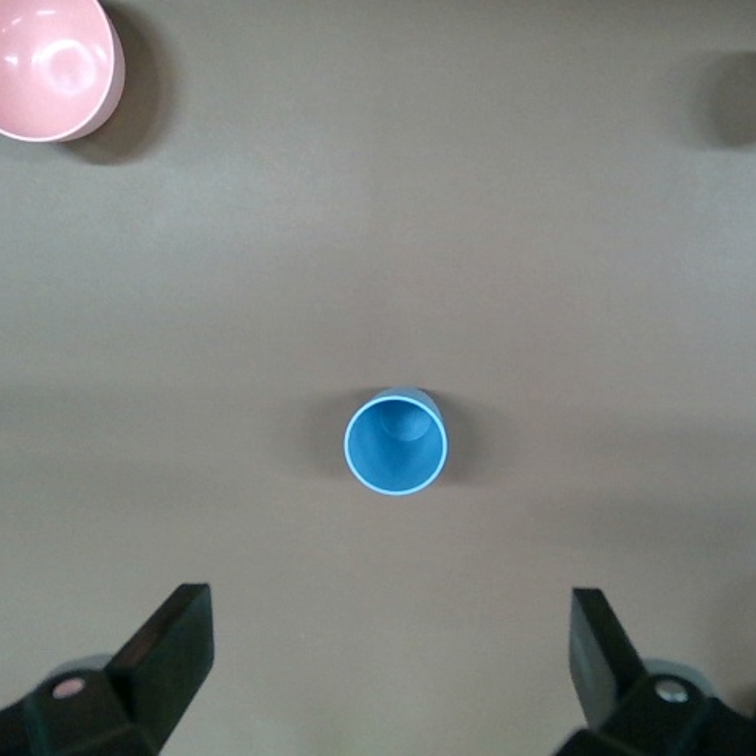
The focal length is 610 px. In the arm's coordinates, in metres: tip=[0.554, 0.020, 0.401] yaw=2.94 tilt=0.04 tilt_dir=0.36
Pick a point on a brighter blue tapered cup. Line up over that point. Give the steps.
Brighter blue tapered cup: at (396, 433)
Spot straight below the gripper: (437, 384)
Offset right in the picture ≈ -0.039 m
Offset up in the picture ≈ -0.045 m
Picture right, in the arm's axes = (cos(yaw), sin(yaw)) = (cos(2.94), sin(2.94)) = (-0.980, 0.200)
Picture up, in the arm's axes = (-sin(yaw), cos(yaw)) = (-0.200, -0.980)
Move = offset right × picture right + offset up × picture up = -0.039 × (-0.980, 0.200) + (-0.045) × (-0.200, -0.980) = (0.047, 0.036) m
Target = tip + move = (0.554, 0.020) + (0.047, 0.036) = (0.601, 0.056) m
Length of the move = √(0.047² + 0.036²) = 0.059 m
Lined up to begin with (within 0.02 m)? 0.059 ≥ 0.02, so no
